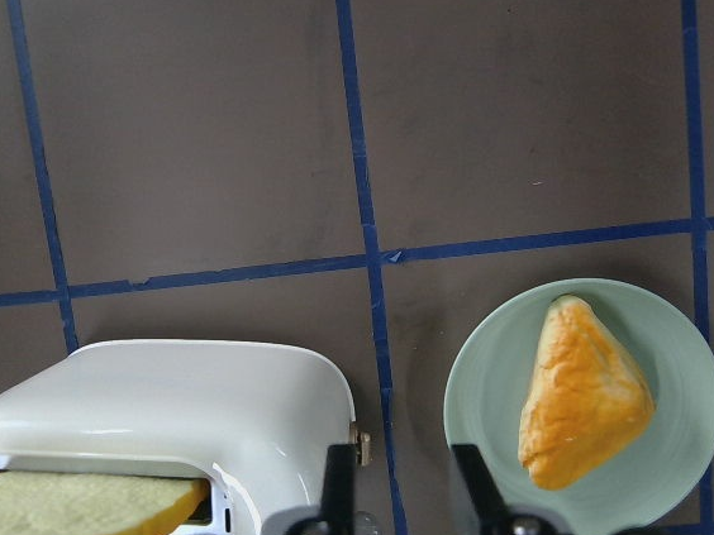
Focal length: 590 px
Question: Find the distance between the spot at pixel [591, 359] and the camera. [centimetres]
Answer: Approx. 39.8 centimetres

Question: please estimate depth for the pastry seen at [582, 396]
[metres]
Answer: Approx. 0.396 metres

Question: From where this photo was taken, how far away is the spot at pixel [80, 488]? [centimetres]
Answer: Approx. 29.0 centimetres

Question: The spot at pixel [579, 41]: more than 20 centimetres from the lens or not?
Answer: Yes

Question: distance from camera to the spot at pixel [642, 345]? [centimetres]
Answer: Approx. 42.5 centimetres

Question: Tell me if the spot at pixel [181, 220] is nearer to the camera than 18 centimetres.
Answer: No

